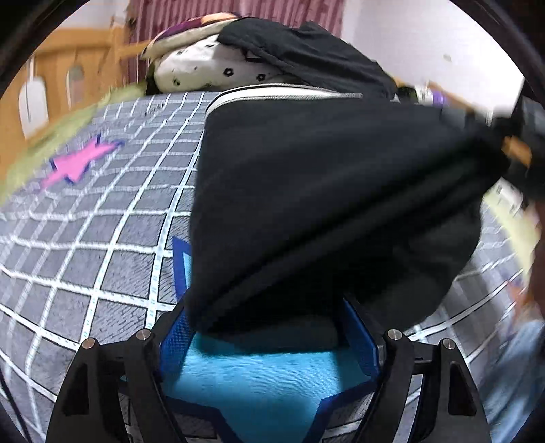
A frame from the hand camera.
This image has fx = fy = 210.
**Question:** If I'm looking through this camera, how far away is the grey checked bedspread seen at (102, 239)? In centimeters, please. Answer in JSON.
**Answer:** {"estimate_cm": 12.8}

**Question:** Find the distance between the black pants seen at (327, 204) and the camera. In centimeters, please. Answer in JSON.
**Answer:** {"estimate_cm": 6.9}

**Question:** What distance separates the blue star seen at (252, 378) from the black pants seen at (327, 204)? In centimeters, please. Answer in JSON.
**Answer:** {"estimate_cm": 8.8}

